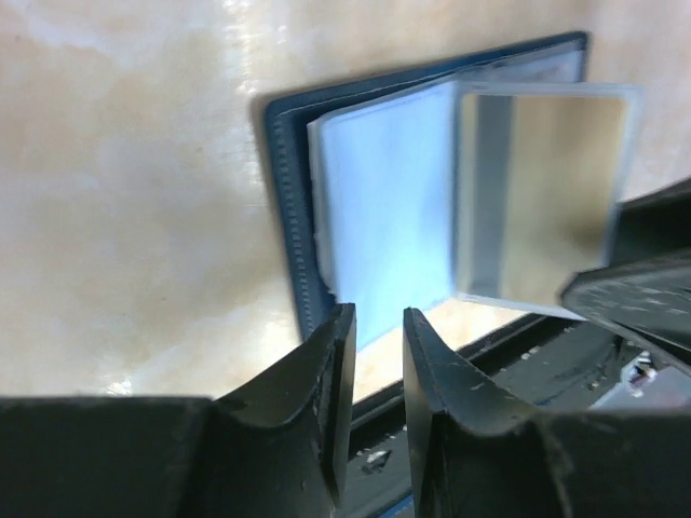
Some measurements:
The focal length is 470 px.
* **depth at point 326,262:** 16.4 centimeters
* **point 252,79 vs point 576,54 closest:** Point 252,79
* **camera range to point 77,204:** 12.0 centimeters
